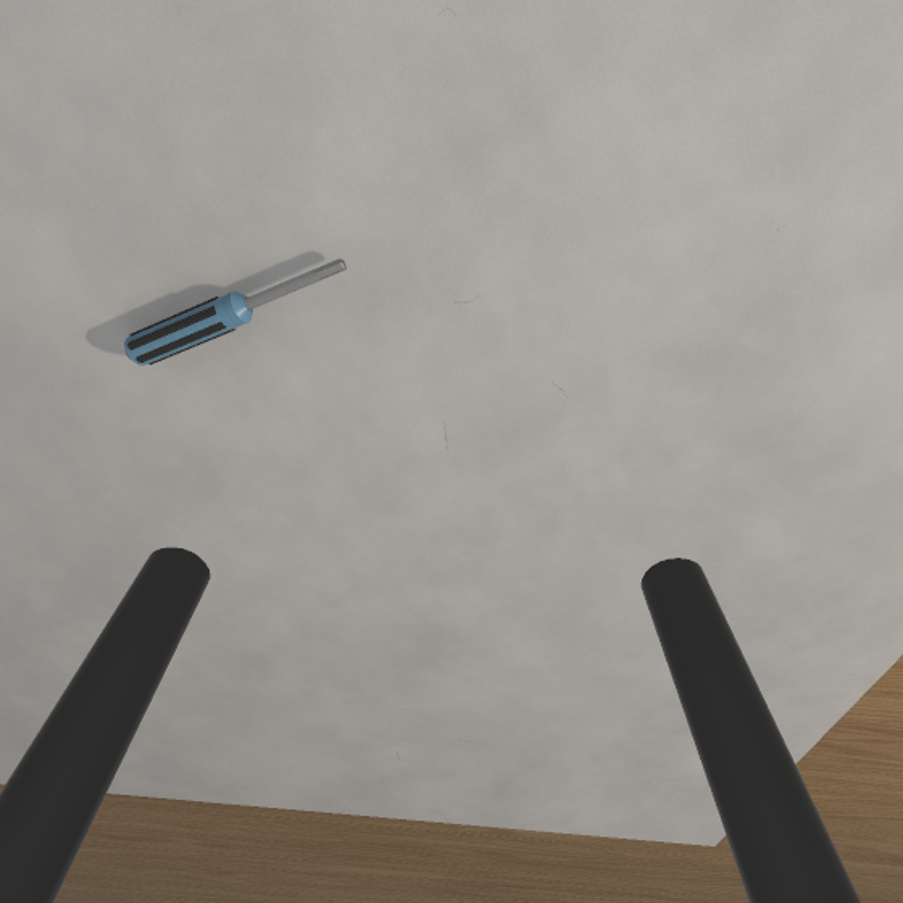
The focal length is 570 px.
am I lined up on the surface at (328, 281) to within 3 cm Nope.
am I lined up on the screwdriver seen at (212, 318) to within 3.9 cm Nope.
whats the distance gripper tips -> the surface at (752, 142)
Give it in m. 0.172 m.
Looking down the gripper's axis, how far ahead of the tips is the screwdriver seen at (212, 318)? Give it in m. 0.116 m.
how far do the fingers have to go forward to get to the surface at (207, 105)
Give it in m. 0.128 m.
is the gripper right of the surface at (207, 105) Yep.
